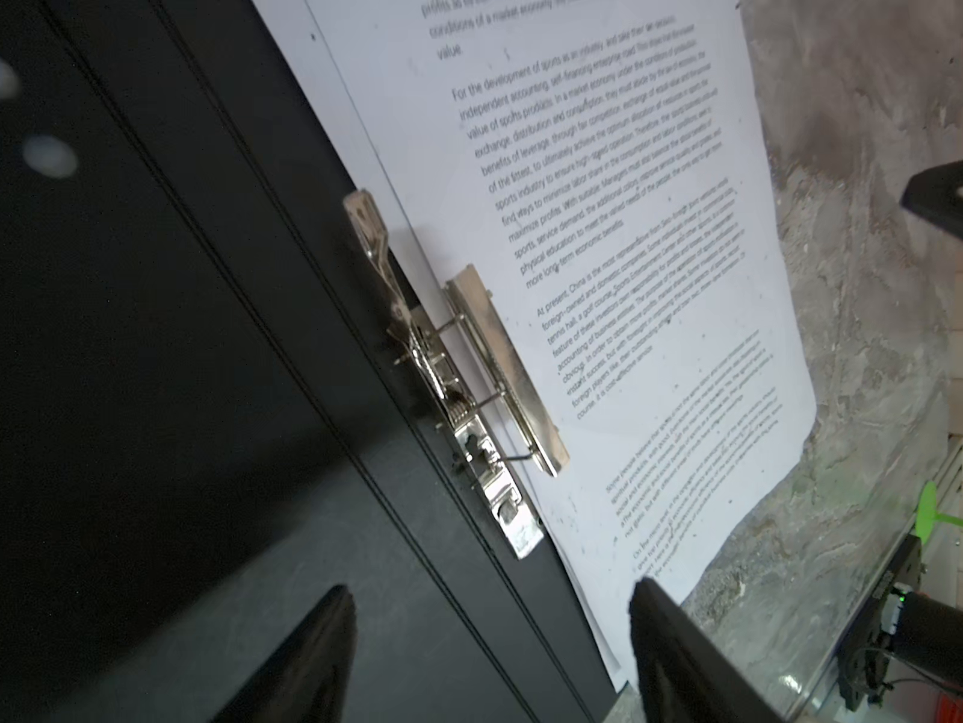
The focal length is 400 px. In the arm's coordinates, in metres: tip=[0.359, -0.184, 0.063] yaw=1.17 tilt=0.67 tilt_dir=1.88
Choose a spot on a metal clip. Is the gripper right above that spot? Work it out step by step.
Metal clip: at (507, 369)
Going straight down, the gripper lands at: (414, 530)
Error right in the image ~ 0.029 m
Error up in the image ~ 0.049 m
Image right, in the arm's axes = (cos(yaw), sin(yaw)) = (cos(1.17), sin(1.17)) = (0.390, 0.921)
Image up, in the arm's axes = (-sin(yaw), cos(yaw)) = (-0.921, 0.390)
Move = error right * image right + error up * image up = 0.029 * (0.390, 0.921) + 0.049 * (-0.921, 0.390) = (-0.034, 0.046) m
Goal = tip + move = (0.359, -0.184) + (-0.034, 0.046) = (0.325, -0.138) m
Distance to move = sqrt((-0.034)**2 + 0.046**2) = 0.057 m
Lined up (within 0.02 m)? 0.057 >= 0.02, so no
